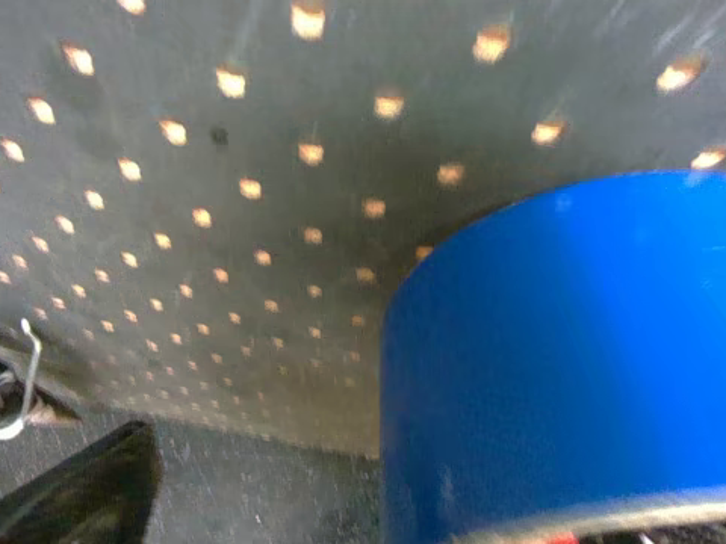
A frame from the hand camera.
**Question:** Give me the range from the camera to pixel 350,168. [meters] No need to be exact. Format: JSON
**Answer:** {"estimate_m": 0.10}

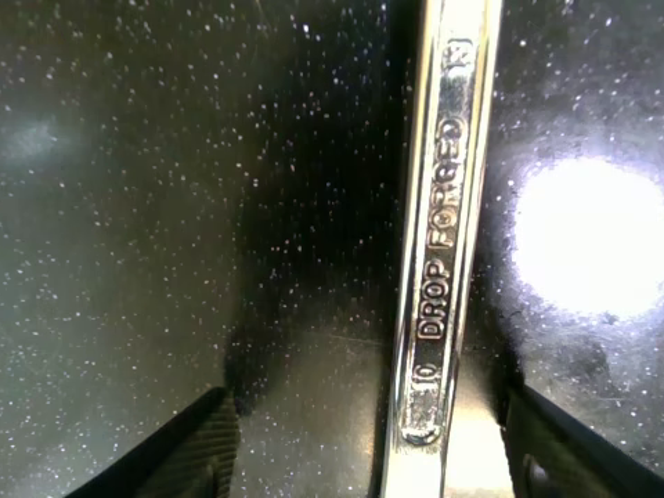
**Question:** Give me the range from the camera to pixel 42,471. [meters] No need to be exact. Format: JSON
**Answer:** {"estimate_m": 0.12}

